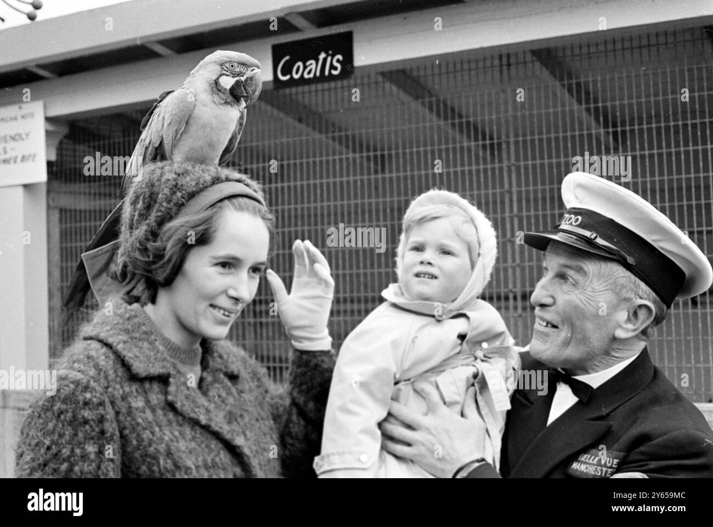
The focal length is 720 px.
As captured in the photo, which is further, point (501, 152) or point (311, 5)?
point (501, 152)

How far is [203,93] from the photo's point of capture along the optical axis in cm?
156

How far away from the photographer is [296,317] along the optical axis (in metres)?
1.56

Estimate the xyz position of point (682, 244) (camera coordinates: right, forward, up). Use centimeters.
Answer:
(68, 150, 4)

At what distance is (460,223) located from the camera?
162 cm

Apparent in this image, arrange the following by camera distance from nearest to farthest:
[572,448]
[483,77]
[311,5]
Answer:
[572,448], [311,5], [483,77]

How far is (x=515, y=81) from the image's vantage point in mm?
2139

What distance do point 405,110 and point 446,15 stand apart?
1.33 feet

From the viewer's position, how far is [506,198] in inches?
98.7

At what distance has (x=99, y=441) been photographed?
1.21m

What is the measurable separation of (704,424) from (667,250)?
1.18ft

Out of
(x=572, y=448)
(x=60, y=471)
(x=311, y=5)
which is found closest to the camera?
(x=60, y=471)

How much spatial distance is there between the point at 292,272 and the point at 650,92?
1474 millimetres

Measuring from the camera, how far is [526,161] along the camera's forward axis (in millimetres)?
2400

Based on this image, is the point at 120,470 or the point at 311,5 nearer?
the point at 120,470

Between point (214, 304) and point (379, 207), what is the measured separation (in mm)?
1176

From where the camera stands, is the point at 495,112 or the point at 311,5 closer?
the point at 311,5

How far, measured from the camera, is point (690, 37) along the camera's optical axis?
1.82 m

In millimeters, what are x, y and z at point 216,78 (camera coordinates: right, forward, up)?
(-302, 1556, 398)

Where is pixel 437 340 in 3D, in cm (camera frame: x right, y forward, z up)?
(18, 156, -17)

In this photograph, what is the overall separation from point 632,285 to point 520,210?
1.03 metres

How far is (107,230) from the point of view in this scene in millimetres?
1512

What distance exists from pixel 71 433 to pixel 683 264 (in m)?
1.25
